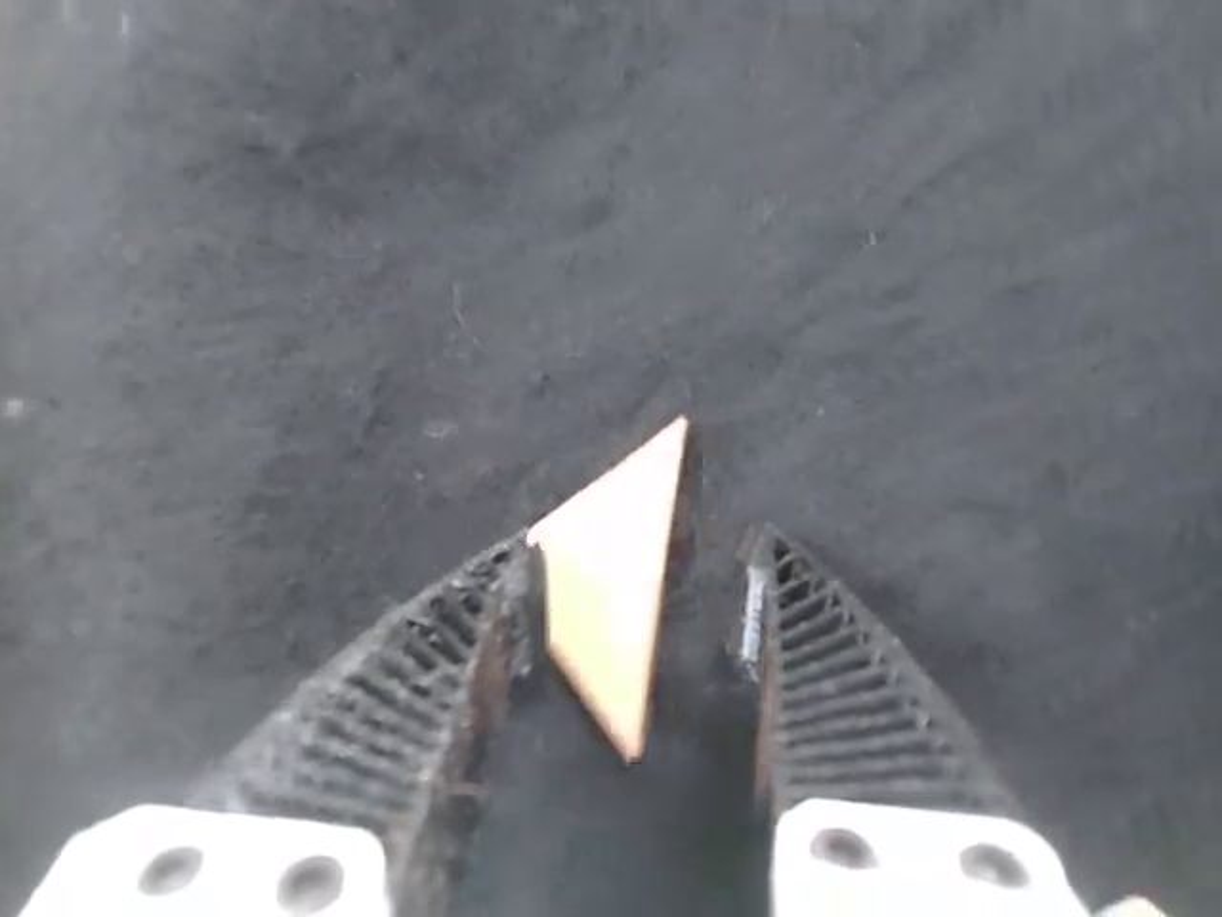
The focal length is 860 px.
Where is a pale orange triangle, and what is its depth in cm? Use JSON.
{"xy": [613, 583], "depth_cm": 11.9}
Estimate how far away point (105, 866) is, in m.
0.07
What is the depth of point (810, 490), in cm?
12.7
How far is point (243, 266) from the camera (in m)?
0.13
